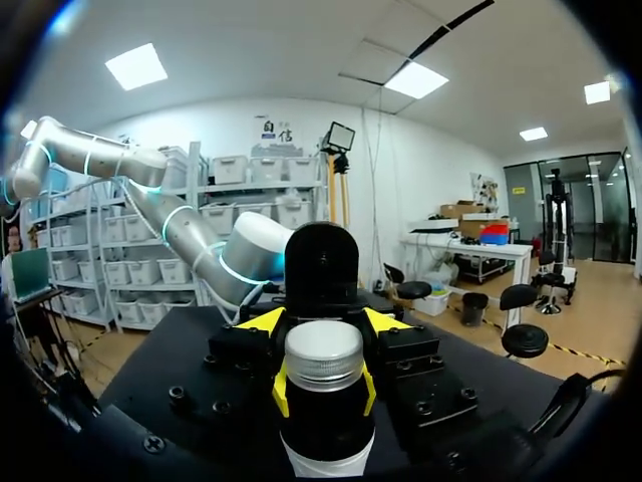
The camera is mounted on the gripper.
(1) How much distance separates the camera from point (x=338, y=68)?
Solution: around 5.2 ft
(2) How far back from the lens is point (x=219, y=321)?
Solution: around 1.6 ft
(3) Guess how far point (x=243, y=82) is from the lens.
Solution: around 5.4 ft
(4) Depth of point (x=437, y=270) from the viewer?
Solution: around 8.3 ft
